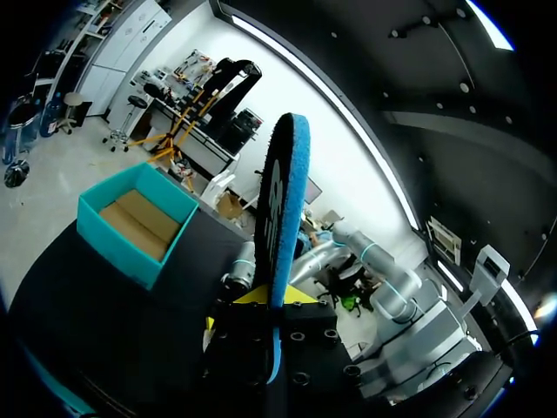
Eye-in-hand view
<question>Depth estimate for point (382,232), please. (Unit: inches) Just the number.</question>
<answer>157.9</answer>
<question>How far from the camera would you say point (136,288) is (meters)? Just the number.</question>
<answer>0.363</answer>
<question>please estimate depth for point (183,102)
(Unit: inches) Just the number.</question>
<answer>81.9</answer>
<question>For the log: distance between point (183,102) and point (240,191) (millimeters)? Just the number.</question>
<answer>1828</answer>
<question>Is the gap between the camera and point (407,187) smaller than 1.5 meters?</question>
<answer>no</answer>
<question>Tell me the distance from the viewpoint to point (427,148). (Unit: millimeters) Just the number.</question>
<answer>2476</answer>
